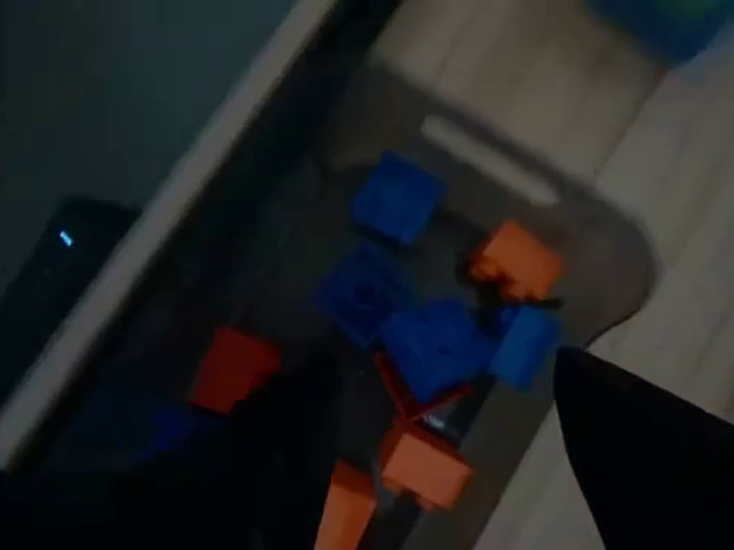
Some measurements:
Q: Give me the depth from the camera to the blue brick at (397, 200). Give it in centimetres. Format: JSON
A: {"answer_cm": 21.7}
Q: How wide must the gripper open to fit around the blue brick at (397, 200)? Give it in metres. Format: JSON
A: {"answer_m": 0.031}
